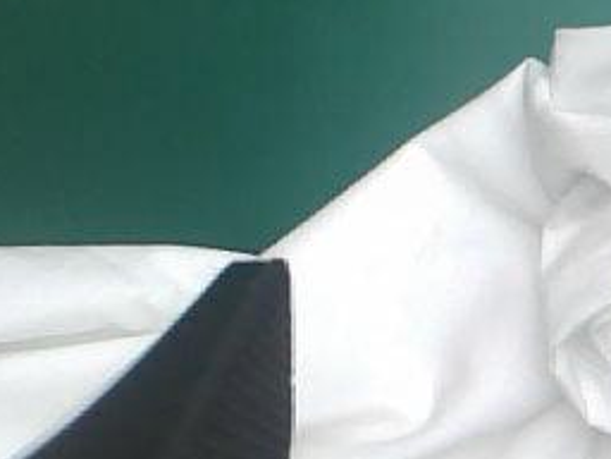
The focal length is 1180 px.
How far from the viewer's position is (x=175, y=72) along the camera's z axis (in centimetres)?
37.2

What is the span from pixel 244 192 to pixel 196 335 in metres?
0.259

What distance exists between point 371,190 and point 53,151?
4.18 inches

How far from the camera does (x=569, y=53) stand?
325 mm

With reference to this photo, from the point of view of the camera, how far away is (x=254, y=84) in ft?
1.194

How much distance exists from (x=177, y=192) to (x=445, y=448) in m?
0.112

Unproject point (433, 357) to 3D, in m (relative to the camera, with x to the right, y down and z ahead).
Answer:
(0.035, 0.035, 0.329)

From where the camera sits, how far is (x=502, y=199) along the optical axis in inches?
13.01

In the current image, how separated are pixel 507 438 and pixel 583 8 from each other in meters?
0.121

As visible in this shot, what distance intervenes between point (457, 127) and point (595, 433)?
9.1 cm

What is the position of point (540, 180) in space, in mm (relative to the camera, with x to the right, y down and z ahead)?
(65, -13, 326)

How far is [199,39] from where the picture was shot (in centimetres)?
37.0

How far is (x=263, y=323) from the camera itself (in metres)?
0.108

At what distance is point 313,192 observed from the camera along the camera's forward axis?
35.6cm

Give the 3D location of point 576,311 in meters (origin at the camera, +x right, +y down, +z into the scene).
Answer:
(0.070, 0.022, 0.309)

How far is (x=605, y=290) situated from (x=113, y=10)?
17.9 centimetres

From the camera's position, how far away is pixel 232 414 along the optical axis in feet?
0.323

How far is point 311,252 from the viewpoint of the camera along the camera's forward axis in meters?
0.347
